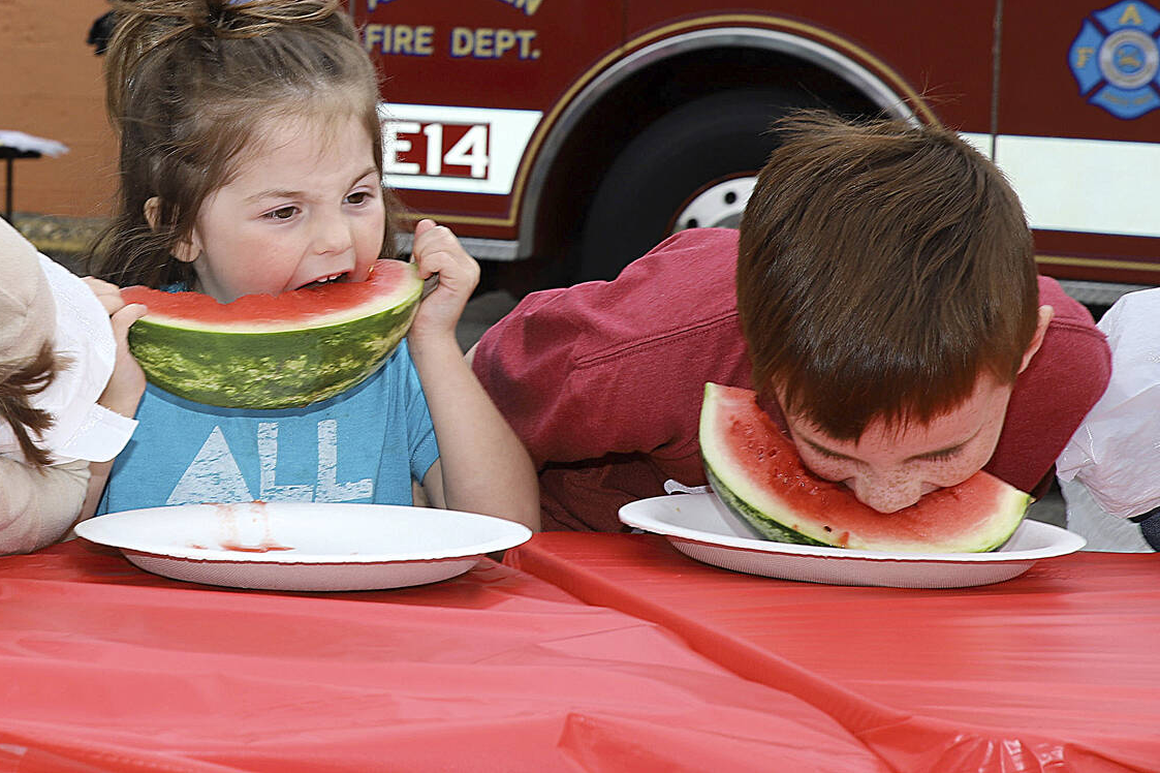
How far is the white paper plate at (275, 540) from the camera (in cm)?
437.7
